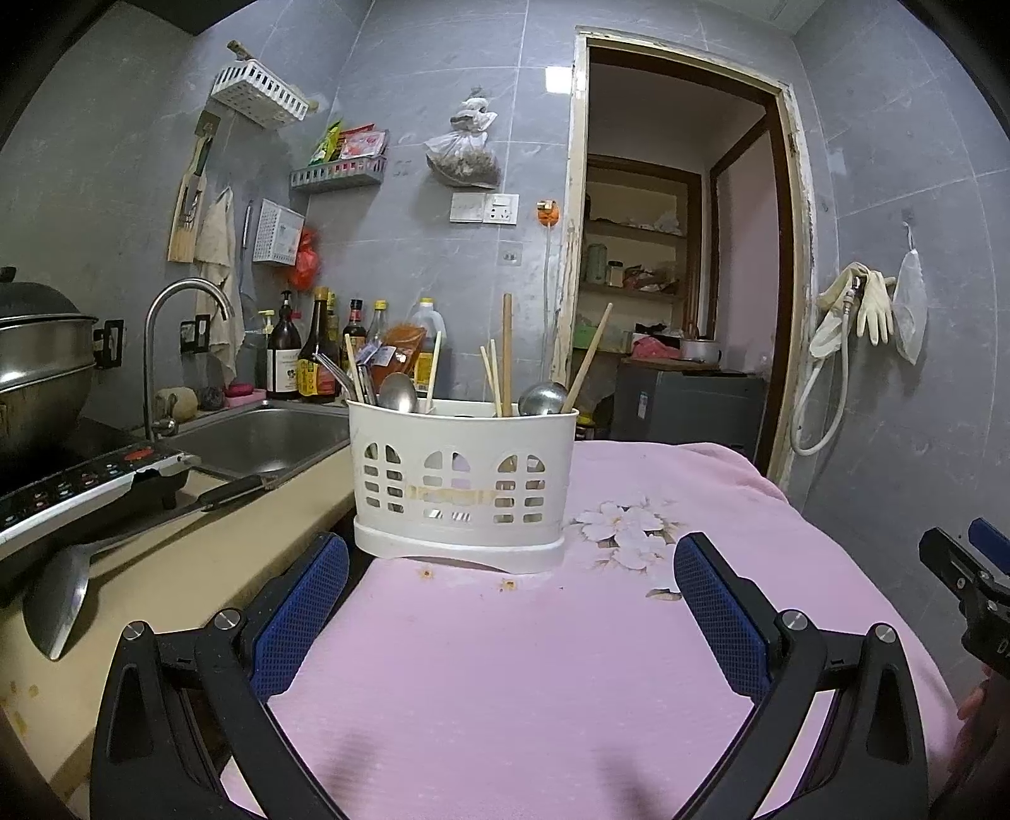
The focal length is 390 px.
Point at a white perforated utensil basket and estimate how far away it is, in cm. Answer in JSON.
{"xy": [457, 482], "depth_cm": 28.2}
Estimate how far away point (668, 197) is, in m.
1.973
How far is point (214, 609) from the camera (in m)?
0.182
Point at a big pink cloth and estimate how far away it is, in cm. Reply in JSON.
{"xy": [573, 690], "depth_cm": 17.6}
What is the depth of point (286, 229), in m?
0.761
